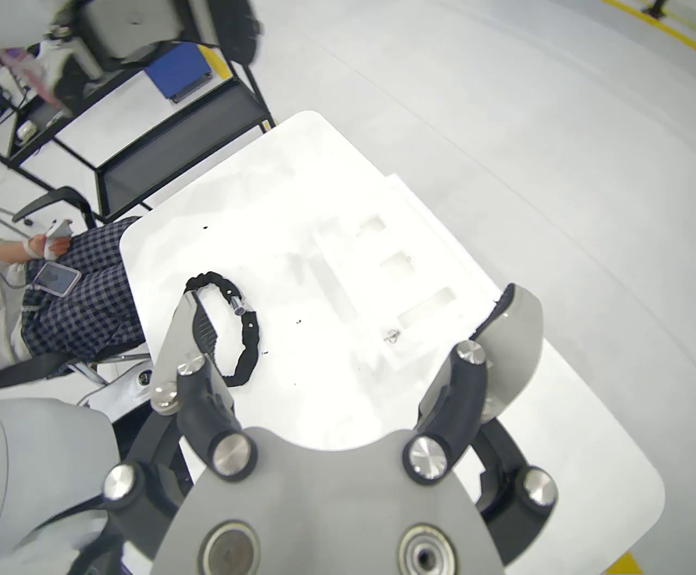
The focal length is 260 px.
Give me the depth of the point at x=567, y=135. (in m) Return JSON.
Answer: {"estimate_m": 1.22}
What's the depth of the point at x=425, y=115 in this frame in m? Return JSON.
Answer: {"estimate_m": 1.41}
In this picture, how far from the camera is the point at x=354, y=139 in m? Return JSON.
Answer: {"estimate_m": 1.42}
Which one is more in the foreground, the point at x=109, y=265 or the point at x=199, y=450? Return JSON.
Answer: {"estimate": "point at x=199, y=450"}
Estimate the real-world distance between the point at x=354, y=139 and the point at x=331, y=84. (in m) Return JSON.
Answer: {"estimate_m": 0.52}
